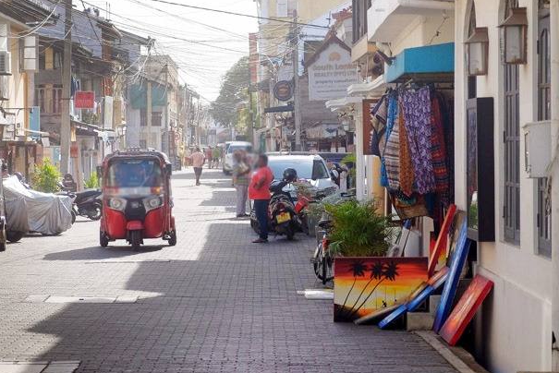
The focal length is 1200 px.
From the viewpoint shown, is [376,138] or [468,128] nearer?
[468,128]

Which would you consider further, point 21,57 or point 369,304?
point 21,57

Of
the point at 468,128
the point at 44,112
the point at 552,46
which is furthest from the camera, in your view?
the point at 44,112

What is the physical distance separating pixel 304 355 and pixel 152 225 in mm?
13405

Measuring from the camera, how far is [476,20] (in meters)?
12.7

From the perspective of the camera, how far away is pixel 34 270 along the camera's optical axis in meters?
19.5

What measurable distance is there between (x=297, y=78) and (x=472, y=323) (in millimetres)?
41694

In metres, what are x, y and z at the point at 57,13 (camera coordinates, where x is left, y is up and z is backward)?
(8.99, 7.02, -48.15)

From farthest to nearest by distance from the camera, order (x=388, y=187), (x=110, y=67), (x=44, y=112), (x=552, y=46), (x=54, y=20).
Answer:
1. (x=110, y=67)
2. (x=44, y=112)
3. (x=54, y=20)
4. (x=388, y=187)
5. (x=552, y=46)

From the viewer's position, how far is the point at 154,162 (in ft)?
77.9

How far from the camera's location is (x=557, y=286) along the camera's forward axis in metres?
8.32

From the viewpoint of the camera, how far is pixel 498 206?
11.6 metres

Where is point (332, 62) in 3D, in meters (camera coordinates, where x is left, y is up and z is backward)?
(-1.73, 4.09, -39.42)

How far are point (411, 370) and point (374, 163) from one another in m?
15.9

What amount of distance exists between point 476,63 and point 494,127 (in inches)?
34.3

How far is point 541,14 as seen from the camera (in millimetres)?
10051

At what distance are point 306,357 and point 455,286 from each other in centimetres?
235

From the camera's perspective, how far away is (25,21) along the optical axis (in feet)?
141

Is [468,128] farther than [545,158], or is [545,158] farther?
[468,128]

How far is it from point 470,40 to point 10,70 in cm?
2845

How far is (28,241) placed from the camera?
27.1 metres

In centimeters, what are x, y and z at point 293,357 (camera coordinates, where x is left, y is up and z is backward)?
(-12, -150, -1050)

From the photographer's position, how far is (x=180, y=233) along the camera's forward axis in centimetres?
2879
